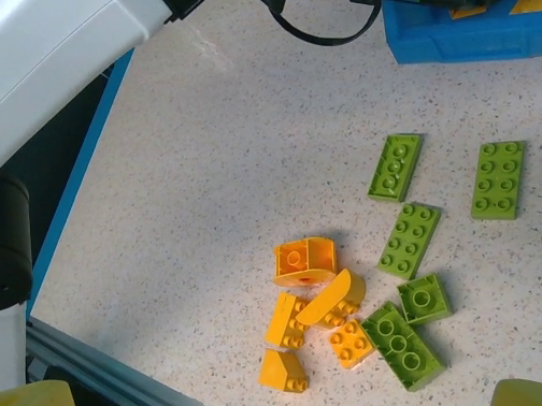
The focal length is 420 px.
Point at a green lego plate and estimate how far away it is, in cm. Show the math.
Pixel: (394, 173)
Edges: (384, 200), (406, 136)
Size in pixels = √((406 - 384)² + (200 - 136)²) = 68 px
Physical size ≈ 6.5 cm
Distance from the camera = focal length · physical size / size in pixels = 420 · 6.5 / 68 = 40.1 cm
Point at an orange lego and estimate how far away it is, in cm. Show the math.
Pixel: (305, 262)
Edges: (276, 262), (336, 262)
Size in pixels = 336 - 276 = 60 px
Physical size ≈ 5.4 cm
Distance from the camera = focal length · physical size / size in pixels = 420 · 5.4 / 60 = 37.8 cm
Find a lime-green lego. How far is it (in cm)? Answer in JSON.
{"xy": [499, 170], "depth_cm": 33.0}
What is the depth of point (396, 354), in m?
0.33
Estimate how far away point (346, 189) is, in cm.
42.1
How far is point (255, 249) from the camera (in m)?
0.47
